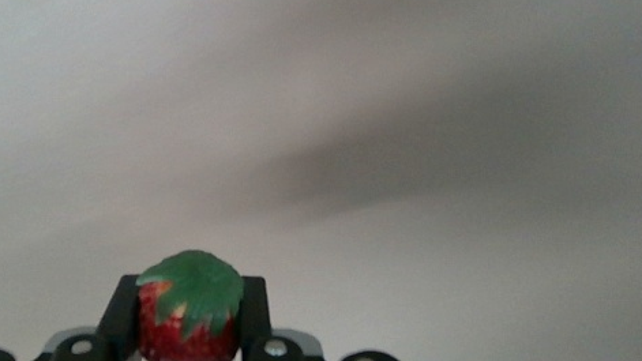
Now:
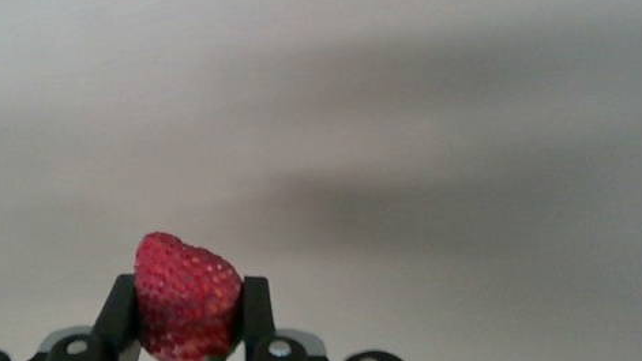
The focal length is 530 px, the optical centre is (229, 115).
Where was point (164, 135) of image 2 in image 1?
[253, 14]
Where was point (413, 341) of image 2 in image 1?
[587, 185]
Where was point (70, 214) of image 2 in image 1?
[164, 135]
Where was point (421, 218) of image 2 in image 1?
[576, 37]
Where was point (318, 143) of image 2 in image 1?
out of view
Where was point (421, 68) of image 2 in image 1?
out of view
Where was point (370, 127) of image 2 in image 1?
out of view
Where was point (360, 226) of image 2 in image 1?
[503, 65]
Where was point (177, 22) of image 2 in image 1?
out of view
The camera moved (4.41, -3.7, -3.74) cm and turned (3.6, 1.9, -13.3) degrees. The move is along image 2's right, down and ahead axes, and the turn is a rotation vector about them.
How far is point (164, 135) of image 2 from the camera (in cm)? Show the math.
In image 1: (253, 14)
Lens distortion: small
Corrected for the turn = (253, 14) rotated by (-3.6, -1.9, 13.3) degrees = (254, 54)
Parallax in x = 254 − 164 = 90 px
Pixels from centre = 254 − 229 = 25 px
Depth = (focal length × move right − pixels from centre × move ahead) ÷ parallax = (530 × 4.41 − 25 × (-3.74)) ÷ 90 = (2337.3 − (-93.5)) ÷ 90 = 2430.8 ÷ 90 = 27.0 cm
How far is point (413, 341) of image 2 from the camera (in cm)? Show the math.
In image 1: (587, 185)
Lens distortion: small
Corrected for the turn = (587, 185) rotated by (-3.6, -1.9, 13.3) degrees = (538, 295)
Parallax in x = 538 − 413 = 125 px
Pixels from centre = 538 − 229 = 309 px
Depth = (focal length × move right − pixels from centre × move ahead) ÷ parallax = (530 × 4.41 − 309 × (-3.74)) ÷ 125 = (2337.3 − (-1155.66)) ÷ 125 = 3492.96 ÷ 125 = 27.9 cm
